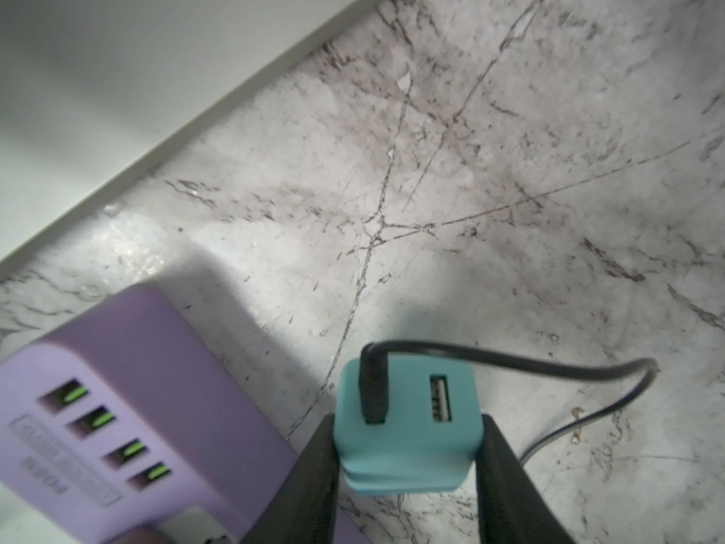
TCP lateral offset to the lilac plastic power strip at (x=120, y=397) (centimeters; count right as positive): -7.5
move to the small teal cube charger at (x=408, y=422) in tool frame (centimeters; count right and up and forward as positive): (-0.1, 1.5, -0.7)
